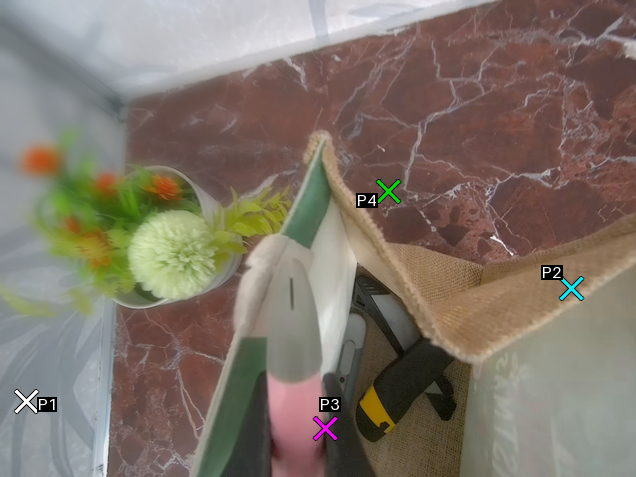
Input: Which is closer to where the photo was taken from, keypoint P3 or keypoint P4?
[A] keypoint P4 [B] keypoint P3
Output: [B]
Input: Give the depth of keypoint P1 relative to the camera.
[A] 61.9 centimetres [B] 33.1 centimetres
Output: [B]
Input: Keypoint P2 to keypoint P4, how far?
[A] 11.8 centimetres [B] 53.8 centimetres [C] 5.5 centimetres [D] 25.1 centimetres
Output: [D]
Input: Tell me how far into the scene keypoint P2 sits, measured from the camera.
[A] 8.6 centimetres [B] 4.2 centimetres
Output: [A]
